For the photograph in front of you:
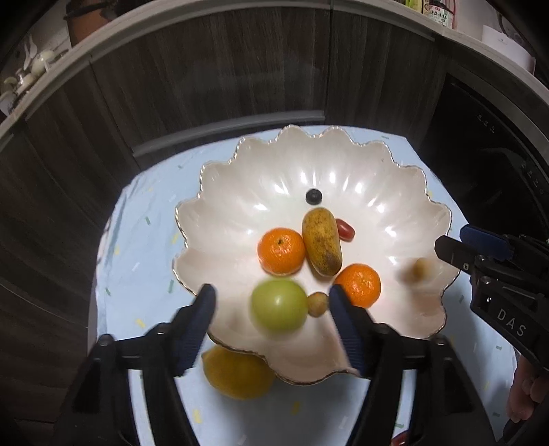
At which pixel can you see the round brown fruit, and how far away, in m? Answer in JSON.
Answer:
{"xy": [416, 269], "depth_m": 0.185}

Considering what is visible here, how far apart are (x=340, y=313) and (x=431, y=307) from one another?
12.2 cm

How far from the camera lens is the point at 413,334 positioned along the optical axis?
13.0 cm

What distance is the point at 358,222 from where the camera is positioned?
0.808 ft

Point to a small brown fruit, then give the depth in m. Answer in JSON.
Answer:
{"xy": [316, 303], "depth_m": 0.179}

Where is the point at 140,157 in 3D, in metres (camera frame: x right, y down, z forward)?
(-0.400, -0.232, 0.520)

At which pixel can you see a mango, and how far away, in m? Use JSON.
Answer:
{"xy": [322, 242], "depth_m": 0.178}

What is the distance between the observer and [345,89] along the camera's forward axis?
0.457 meters

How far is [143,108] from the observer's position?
39.8 cm

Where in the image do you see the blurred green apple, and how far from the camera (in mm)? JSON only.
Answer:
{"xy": [278, 309], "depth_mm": 154}

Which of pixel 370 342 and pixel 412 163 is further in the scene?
pixel 412 163

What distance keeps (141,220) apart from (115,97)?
1.305 ft

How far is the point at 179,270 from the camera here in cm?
15.8

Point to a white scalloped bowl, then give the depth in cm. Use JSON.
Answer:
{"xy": [395, 178], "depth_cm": 22.7}

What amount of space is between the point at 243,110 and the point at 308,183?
359 millimetres

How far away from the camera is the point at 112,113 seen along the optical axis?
0.370 m

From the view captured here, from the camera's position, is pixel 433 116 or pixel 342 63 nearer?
pixel 342 63

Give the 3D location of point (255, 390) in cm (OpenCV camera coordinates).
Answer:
(-1.3, 11.8, 12.7)

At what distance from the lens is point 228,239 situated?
0.225m

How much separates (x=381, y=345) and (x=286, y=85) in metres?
0.563

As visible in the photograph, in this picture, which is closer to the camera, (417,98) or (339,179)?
(339,179)

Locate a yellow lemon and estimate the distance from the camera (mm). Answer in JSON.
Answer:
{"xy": [238, 375], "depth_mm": 127}

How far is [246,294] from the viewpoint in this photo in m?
0.197
